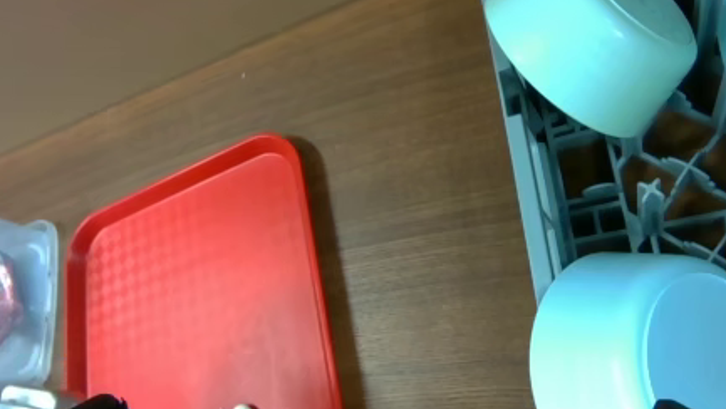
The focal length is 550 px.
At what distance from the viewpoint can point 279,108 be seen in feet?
1.67

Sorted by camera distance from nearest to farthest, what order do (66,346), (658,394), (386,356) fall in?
1. (658,394)
2. (386,356)
3. (66,346)

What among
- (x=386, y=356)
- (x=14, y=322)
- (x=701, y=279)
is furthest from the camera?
(x=14, y=322)

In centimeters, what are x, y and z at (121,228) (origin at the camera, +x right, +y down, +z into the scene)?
(-24.8, 2.6, 56.7)

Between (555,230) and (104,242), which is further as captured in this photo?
(104,242)

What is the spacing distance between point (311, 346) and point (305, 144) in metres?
0.17

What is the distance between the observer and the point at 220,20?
516 millimetres

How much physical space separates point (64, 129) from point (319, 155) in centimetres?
37.7

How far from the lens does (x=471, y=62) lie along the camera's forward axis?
427mm

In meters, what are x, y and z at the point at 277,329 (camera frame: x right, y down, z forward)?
(-0.069, 0.102, 0.443)

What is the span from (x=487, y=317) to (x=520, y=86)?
16.0cm

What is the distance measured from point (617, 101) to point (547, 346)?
0.13 meters

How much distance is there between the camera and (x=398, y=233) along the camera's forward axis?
417 millimetres

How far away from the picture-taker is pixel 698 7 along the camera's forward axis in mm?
291

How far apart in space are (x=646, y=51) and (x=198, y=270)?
0.40m

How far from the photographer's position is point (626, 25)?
25.0 centimetres

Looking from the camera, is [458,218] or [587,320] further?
[458,218]

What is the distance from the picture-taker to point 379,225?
1.398 ft

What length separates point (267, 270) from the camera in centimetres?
46.4

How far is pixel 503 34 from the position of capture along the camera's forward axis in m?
0.28

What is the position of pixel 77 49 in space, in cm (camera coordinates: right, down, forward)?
(-27.5, -14.9, 53.9)

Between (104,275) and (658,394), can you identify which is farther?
(104,275)

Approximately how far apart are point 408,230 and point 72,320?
1.205ft
